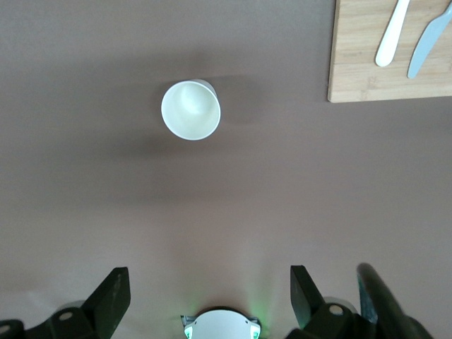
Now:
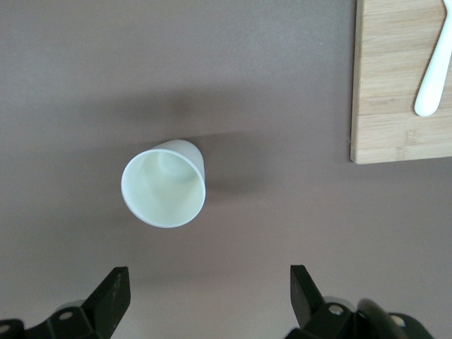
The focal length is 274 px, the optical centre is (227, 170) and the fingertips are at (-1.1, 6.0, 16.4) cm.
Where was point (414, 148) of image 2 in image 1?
[373, 91]
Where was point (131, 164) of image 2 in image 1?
[168, 92]
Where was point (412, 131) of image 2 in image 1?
[373, 77]
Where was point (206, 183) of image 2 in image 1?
[220, 110]
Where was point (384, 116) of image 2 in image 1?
[353, 65]
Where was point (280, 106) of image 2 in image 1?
[276, 55]
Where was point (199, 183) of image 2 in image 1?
[214, 111]
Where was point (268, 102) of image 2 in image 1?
[267, 51]
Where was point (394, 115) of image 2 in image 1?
[360, 65]
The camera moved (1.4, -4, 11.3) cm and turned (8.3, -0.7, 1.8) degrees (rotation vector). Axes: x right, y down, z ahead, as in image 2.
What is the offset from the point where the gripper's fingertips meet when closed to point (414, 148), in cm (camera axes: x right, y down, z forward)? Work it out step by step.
Same point in image 1: (373, 91)
Lens distortion: small
Corrected for the turn = (373, 91) rotated by (-8.3, 0.7, -1.8) degrees = (371, 128)
Disparity in x = 371 − 414 = -43 px
Pixels from centre = 371 − 227 = 144 px
Depth = (focal length × move right − pixels from centre × move ahead) / disparity = (274 × 1.4 − 144 × 11.3) / (-43) = (383.6 − 1627.2) / (-43) = -1243.6 / (-43) = 28.9 cm
Right of the camera ≈ 20.0 cm
Down from the camera ≈ -2.4 cm
From the fingertips = (right, down, depth) − fingertips = (20.0, -2.4, 28.9) − (-1.1, 6.0, 16.4) = (21.1, -8.4, 12.5) cm
Would the fingertips close on that exact spot? no
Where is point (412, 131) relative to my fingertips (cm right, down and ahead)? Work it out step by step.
Same point in image 1: (373, 77)
Lens distortion: small
Corrected for the turn = (373, 77) rotated by (-8.3, 0.7, -1.8) degrees = (369, 115)
Disparity in x = 369 − 412 = -43 px
Pixels from centre = 369 − 227 = 142 px
Depth = (focal length × move right − pixels from centre × move ahead) / disparity = (274 × 1.4 − 142 × 11.3) / (-43) = (383.6 − 1604.6) / (-43) = -1221 / (-43) = 28.4 cm
Right of the camera ≈ 19.4 cm
Down from the camera ≈ -4.2 cm
From the fingertips = (right, down, depth) − fingertips = (19.4, -4.2, 28.4) − (-1.1, 6.0, 16.4) = (20.5, -10.2, 12.0) cm
Would the fingertips close on that exact spot? no
